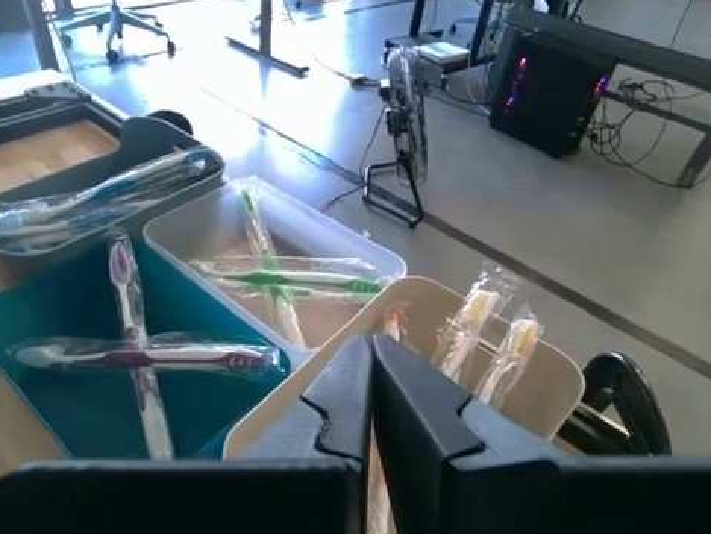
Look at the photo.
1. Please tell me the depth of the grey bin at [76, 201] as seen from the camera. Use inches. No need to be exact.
roughly 16 inches
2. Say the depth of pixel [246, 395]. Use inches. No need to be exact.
roughly 13 inches
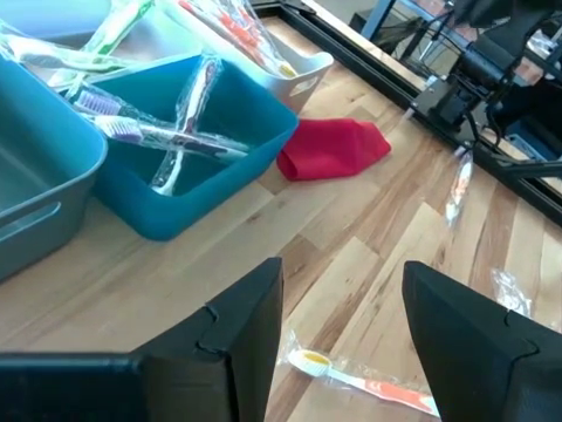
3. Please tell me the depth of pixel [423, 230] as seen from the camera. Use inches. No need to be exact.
roughly 18 inches
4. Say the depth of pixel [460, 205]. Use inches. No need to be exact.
roughly 21 inches
